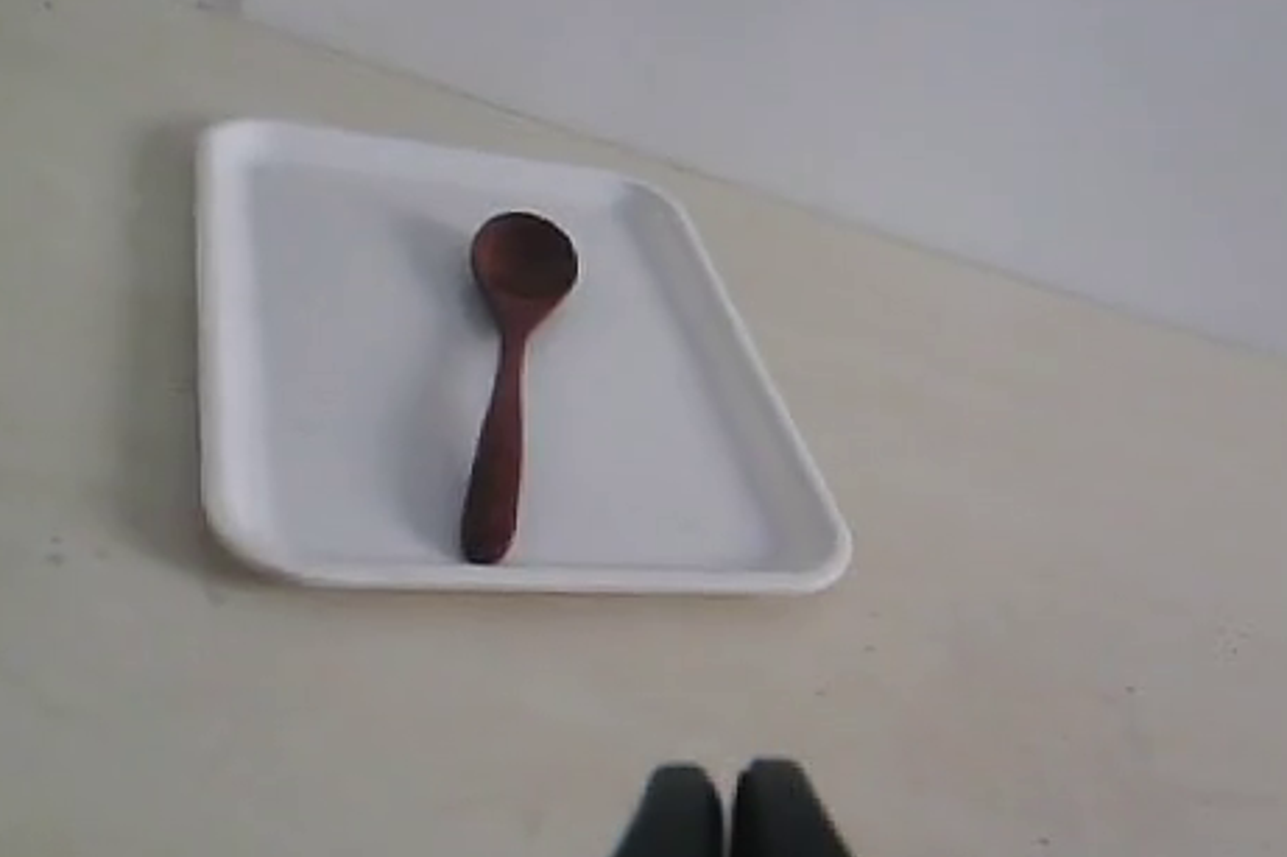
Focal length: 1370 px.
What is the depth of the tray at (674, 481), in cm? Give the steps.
True size ≈ 19.9 cm
Opposite edges: (202, 353), (761, 360)
Apparent size = √((761 - 202)² + (360 - 353)²) = 559 px
Distance = focal length × true size / apparent size = 1370 × 19.9 / 559 = 48.8 cm
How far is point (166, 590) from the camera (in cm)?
35.9
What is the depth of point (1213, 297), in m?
0.682
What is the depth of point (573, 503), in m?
0.436
